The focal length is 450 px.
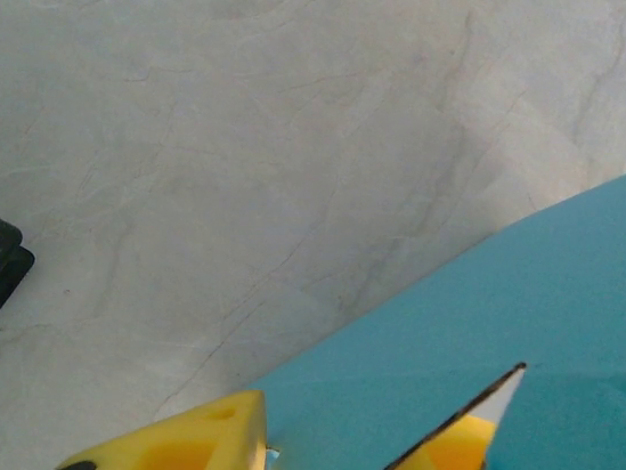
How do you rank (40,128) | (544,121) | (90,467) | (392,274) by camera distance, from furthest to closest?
(544,121)
(392,274)
(40,128)
(90,467)

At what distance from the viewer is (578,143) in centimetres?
35.2

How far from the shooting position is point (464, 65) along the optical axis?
12.19 inches

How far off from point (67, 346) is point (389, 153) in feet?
0.62

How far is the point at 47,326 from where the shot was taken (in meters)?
0.17

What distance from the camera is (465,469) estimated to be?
7.1 centimetres

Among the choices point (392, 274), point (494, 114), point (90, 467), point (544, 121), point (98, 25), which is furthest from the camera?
point (544, 121)

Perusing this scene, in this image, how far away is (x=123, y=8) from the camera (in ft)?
0.68

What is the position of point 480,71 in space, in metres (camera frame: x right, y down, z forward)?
(0.118, -0.115, 0.316)

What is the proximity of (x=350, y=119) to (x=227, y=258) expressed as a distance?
4.28 inches

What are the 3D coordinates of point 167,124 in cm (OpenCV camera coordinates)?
(-6.6, -5.0, 20.5)

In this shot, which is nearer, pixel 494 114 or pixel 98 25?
pixel 98 25

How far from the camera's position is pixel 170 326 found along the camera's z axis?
0.18 m

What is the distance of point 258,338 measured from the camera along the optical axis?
0.658 feet

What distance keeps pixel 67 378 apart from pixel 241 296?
0.244ft

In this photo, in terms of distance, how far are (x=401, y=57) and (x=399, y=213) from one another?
0.10 m

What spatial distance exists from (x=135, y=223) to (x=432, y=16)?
243 millimetres

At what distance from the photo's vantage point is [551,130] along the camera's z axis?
0.34 metres

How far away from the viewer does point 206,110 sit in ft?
0.71

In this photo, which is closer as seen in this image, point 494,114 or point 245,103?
point 245,103

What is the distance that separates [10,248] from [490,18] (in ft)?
1.13

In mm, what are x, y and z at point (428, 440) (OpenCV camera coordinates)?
(18, 32, 68)

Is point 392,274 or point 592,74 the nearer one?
point 392,274
